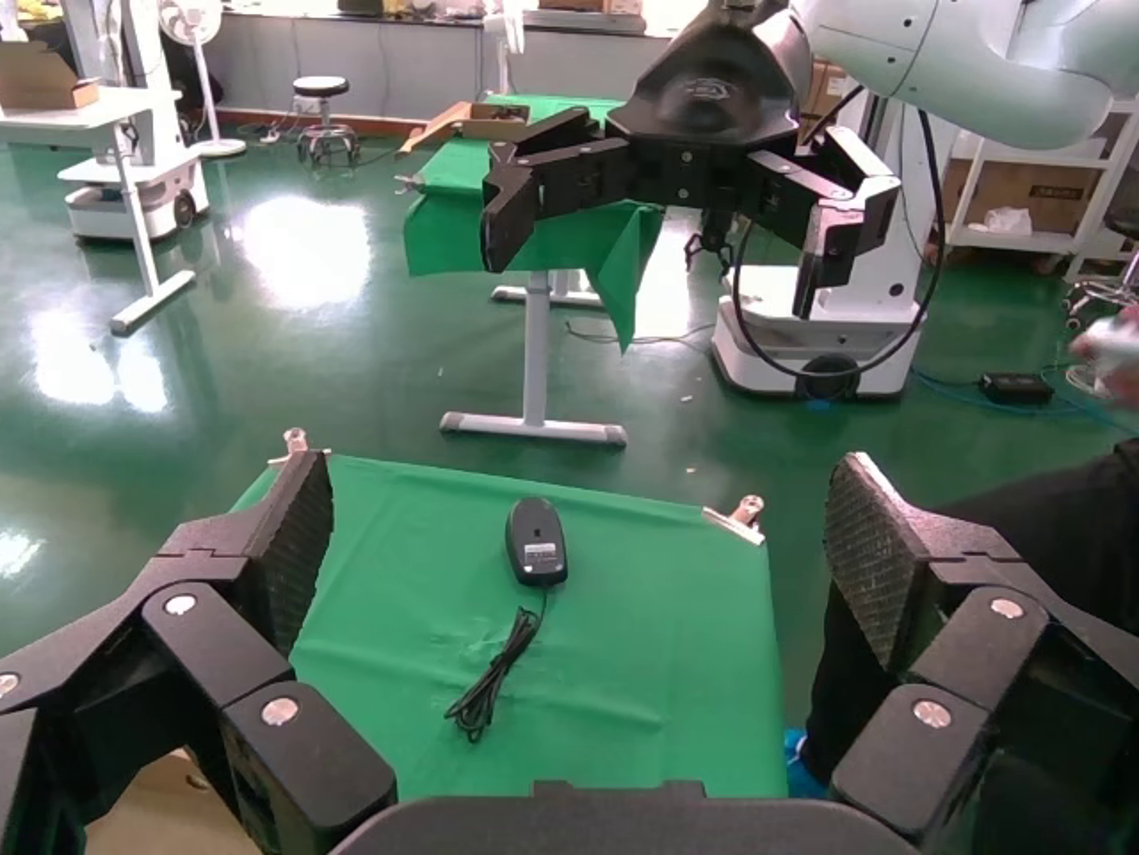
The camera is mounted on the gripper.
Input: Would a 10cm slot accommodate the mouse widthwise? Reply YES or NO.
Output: YES.
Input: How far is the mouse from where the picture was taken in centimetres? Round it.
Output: 95cm.
